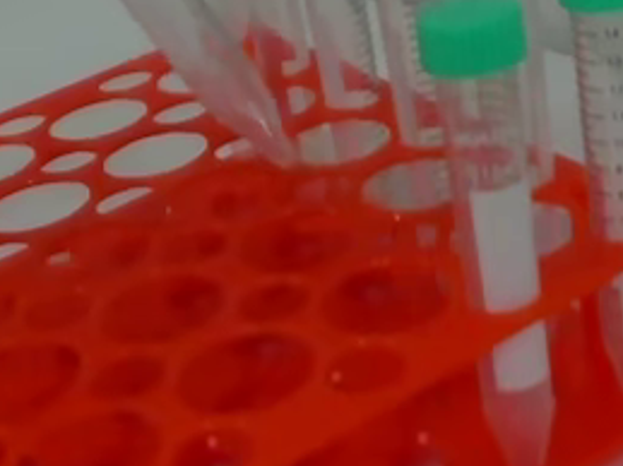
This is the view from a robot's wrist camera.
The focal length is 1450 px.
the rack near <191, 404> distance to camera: 29 centimeters
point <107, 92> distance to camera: 44 centimeters
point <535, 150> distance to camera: 34 centimeters
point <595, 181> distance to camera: 31 centimeters
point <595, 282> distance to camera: 31 centimeters
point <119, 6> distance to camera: 65 centimeters
